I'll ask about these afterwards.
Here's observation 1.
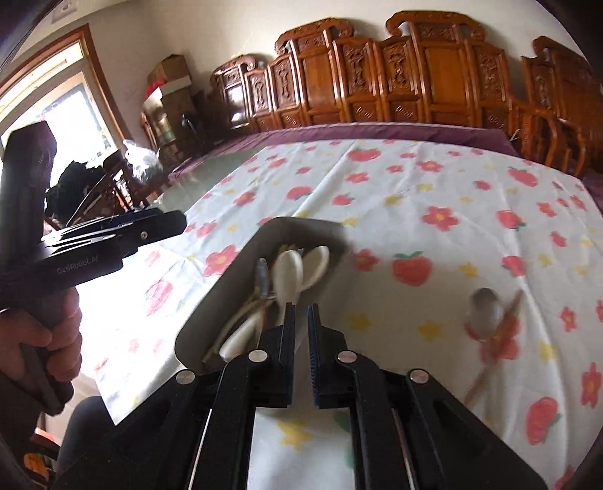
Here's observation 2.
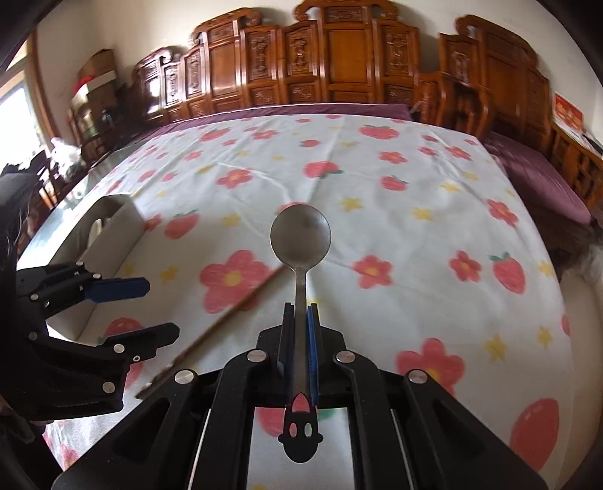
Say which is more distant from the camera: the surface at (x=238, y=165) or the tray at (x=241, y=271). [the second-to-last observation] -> The farther one is the surface at (x=238, y=165).
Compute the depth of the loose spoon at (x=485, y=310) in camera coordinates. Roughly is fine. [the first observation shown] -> About 17cm from the camera.
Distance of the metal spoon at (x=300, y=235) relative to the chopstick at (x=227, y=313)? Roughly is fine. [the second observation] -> Looks like 9cm.
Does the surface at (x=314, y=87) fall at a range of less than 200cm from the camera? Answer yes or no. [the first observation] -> Yes
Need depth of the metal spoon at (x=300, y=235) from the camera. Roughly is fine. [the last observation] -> The depth is 16cm.
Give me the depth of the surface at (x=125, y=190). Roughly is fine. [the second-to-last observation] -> Approximately 129cm.
